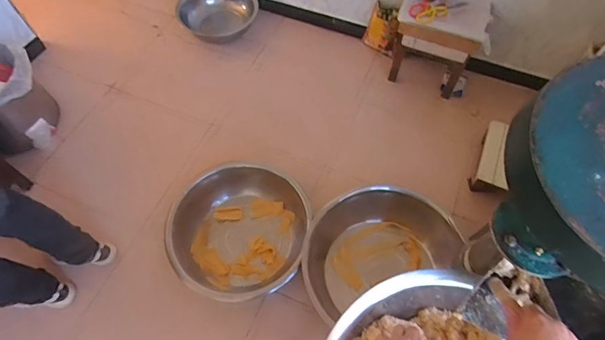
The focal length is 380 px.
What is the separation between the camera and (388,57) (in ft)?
6.25

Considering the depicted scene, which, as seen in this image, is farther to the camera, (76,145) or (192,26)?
(192,26)

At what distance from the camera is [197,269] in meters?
1.36

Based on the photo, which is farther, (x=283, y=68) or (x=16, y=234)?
(x=283, y=68)

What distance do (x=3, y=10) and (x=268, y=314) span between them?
182.7 centimetres

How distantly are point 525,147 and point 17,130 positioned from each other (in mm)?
1862

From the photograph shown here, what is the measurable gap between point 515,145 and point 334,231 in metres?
1.33

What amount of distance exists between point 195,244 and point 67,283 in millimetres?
461

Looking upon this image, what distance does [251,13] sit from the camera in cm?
204.3

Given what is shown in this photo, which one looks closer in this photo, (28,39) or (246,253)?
(246,253)

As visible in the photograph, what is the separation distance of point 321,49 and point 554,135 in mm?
1697

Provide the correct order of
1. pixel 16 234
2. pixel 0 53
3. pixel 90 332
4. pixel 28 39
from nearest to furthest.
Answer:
pixel 16 234
pixel 90 332
pixel 0 53
pixel 28 39

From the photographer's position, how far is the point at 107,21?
214.2 cm

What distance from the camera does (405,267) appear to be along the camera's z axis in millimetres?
1452

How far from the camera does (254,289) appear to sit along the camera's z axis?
1407mm

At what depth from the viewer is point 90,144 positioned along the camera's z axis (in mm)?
1789

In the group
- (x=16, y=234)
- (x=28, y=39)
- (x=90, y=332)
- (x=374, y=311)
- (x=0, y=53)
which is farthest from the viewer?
(x=28, y=39)

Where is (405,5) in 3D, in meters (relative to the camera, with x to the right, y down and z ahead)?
(0.446, -0.712, 1.628)

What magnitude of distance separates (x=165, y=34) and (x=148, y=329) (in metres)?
1.48

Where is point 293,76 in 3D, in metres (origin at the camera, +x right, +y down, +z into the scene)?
(-0.050, -0.510, 2.048)

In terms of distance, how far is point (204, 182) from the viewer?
55.21 inches

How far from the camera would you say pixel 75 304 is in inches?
53.64

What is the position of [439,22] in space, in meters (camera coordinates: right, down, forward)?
(0.573, -0.615, 1.574)
